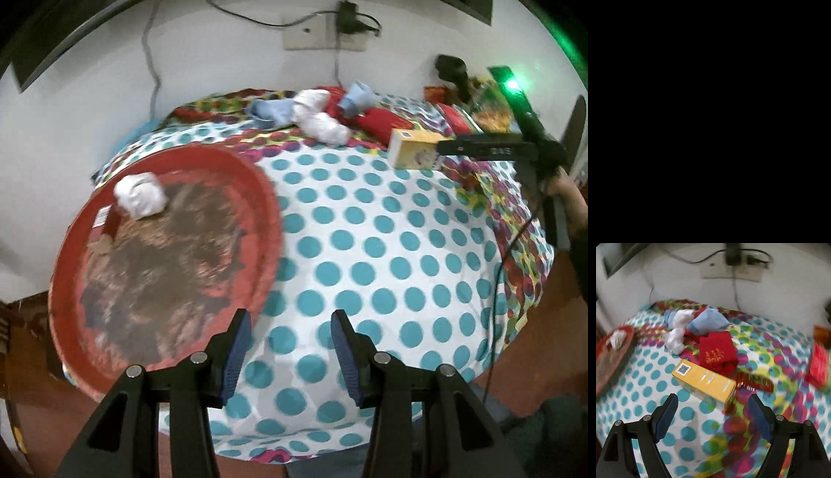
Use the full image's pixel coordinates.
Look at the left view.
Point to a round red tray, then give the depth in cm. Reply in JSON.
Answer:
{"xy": [268, 206], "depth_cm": 20.1}

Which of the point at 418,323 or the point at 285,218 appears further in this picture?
the point at 285,218

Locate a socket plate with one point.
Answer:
[323, 33]

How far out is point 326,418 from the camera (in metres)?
0.143

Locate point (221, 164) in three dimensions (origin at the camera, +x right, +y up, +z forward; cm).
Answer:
(-8.9, 11.5, 26.9)

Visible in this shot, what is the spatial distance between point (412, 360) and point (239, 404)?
15.2 centimetres

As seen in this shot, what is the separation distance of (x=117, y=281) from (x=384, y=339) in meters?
0.294

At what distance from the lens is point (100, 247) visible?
0.218 metres

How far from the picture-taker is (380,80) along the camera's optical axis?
0.376 m

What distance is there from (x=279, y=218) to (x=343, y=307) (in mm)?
95

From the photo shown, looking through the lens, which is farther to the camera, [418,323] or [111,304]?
[111,304]

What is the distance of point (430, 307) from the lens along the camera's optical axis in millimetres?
181

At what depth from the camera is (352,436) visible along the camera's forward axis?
5.16 inches

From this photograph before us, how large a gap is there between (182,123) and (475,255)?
55.1 centimetres

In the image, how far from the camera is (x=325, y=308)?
19.0 cm

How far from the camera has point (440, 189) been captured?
25.4cm

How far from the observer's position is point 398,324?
177 millimetres

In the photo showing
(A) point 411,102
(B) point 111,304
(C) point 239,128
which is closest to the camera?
(B) point 111,304

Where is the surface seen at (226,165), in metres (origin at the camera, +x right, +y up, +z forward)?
(-0.082, 0.112, 0.265)
